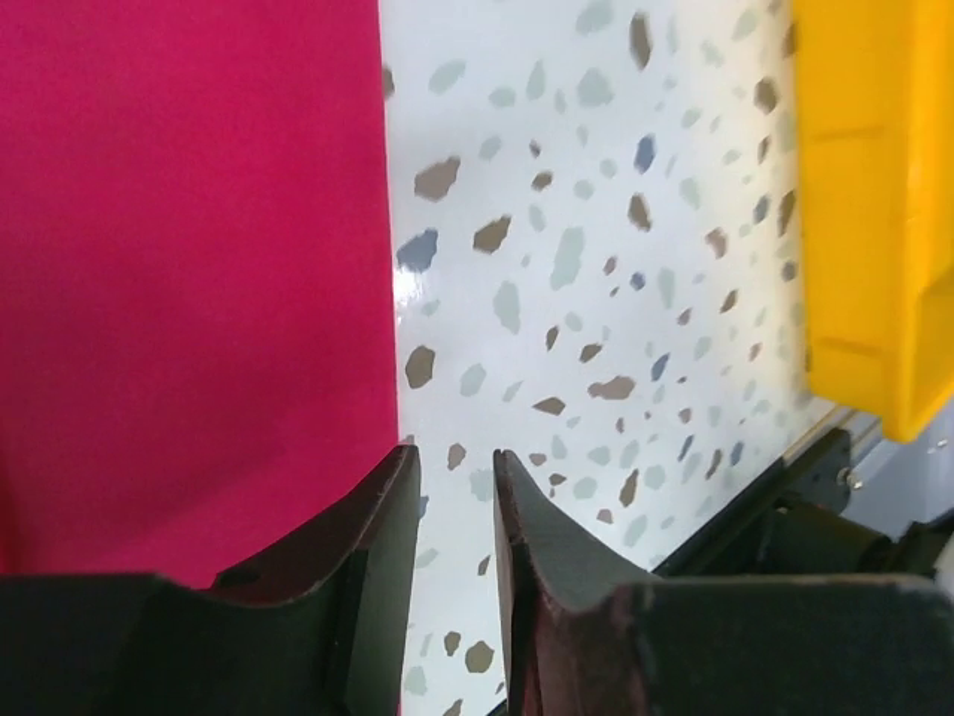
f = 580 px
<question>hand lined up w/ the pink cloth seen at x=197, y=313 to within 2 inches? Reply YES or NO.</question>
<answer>NO</answer>
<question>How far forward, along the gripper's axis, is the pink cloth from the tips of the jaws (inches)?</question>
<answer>About 1.5 inches along the axis.</answer>
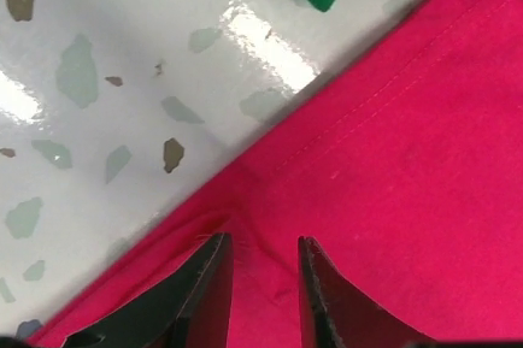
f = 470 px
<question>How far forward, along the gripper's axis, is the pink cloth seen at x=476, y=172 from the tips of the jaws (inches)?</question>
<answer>About 1.8 inches along the axis.</answer>
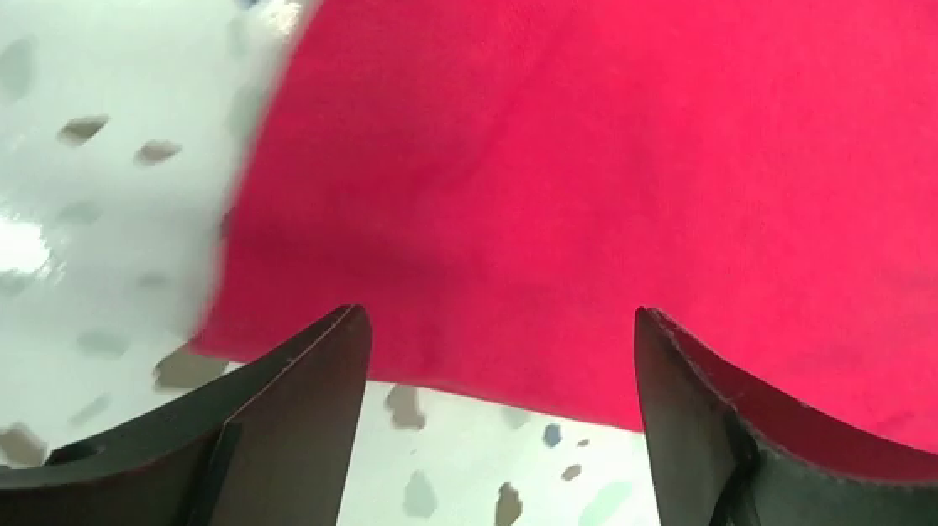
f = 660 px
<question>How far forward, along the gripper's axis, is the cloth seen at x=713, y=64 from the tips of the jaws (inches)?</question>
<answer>About 4.7 inches along the axis.</answer>
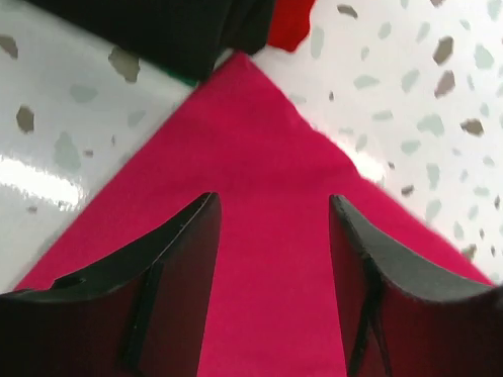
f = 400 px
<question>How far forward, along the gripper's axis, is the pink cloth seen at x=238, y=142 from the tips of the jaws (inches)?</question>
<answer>About 2.9 inches along the axis.</answer>
